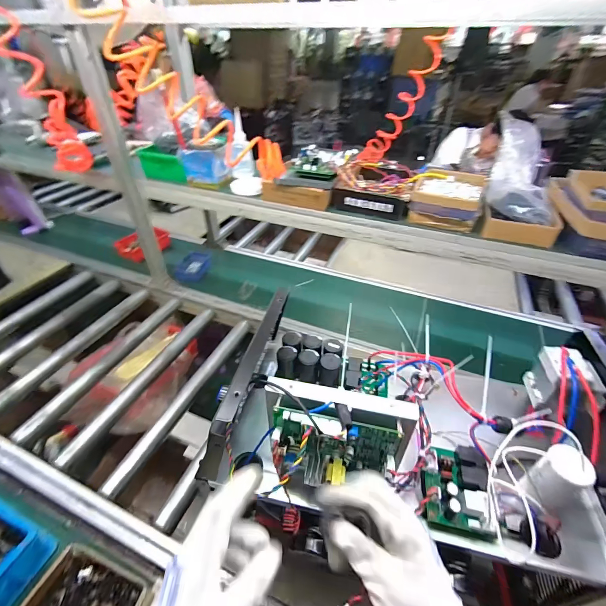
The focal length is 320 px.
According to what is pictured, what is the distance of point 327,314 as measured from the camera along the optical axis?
1276mm

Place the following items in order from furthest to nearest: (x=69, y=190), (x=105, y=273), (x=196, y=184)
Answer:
(x=69, y=190)
(x=105, y=273)
(x=196, y=184)

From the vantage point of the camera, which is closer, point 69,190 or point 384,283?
point 384,283

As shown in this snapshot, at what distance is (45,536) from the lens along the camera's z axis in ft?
1.928

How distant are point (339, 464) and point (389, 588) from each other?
172mm

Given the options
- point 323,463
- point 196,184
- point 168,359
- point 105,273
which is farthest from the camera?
point 105,273

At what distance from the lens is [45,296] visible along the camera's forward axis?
1238 millimetres

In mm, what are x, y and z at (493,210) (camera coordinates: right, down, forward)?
(422, -205, 709)

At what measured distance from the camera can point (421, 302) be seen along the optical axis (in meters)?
1.164

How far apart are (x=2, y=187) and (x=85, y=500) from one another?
147.6 cm

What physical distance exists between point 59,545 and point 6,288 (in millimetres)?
1096

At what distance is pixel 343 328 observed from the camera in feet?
4.160

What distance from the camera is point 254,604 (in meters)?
0.243

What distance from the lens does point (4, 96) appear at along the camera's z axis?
53.07 inches

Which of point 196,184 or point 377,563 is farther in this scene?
point 196,184

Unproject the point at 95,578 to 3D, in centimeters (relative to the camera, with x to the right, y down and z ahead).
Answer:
(-35.3, 47.1, 54.7)

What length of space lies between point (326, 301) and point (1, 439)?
3.353ft

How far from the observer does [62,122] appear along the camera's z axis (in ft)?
2.732

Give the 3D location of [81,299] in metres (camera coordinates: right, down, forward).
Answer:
(-0.863, -0.015, 1.246)

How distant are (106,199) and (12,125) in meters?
0.504

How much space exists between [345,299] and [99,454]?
1.055m

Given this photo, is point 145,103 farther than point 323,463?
Yes

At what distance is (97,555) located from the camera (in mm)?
569
